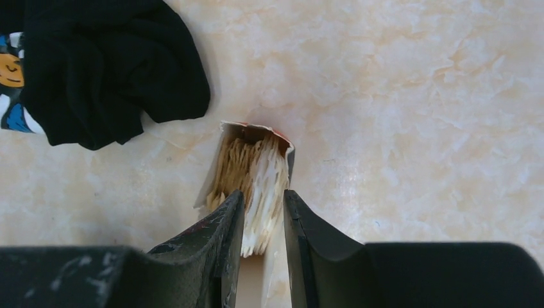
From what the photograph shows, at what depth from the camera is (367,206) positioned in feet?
1.063

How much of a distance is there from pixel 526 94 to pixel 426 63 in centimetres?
11.8

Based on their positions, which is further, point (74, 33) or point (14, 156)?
point (14, 156)

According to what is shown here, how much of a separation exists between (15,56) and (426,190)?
45.9cm

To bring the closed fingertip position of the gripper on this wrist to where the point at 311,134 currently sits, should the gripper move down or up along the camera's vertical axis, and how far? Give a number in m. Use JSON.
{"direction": "up", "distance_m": 0.045}

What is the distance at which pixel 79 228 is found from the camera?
337mm

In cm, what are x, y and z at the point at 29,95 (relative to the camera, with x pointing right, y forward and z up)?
(-21.0, 23.6, 5.2)

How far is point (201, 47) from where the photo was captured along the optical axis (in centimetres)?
31.5

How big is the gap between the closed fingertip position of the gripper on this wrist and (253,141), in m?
0.075

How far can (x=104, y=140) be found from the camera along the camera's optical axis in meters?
0.277

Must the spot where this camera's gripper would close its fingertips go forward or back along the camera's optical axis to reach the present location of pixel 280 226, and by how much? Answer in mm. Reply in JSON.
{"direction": "forward", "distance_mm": 63}

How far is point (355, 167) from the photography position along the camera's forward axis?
0.321 metres

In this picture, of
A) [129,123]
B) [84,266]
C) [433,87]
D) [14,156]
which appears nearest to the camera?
[84,266]

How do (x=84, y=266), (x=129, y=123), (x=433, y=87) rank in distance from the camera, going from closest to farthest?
(x=84, y=266) → (x=129, y=123) → (x=433, y=87)

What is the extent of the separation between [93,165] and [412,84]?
0.384m

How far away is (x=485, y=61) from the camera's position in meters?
0.307

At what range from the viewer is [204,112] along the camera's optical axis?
1.014ft

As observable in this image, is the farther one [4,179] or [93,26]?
[4,179]

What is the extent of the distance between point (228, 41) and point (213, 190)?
0.189 metres

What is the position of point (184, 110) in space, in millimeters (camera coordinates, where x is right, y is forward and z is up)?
(-96, 302, 49)

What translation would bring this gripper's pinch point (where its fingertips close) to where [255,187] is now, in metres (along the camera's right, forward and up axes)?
(-0.008, 0.052, -0.003)

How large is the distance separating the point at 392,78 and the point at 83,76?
0.312m

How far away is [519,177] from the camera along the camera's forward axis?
0.316 metres

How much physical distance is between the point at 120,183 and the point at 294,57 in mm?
253

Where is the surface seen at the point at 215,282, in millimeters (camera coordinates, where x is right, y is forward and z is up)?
(-14, 69, -32)

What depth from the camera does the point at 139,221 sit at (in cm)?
33.4

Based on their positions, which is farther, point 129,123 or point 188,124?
point 188,124
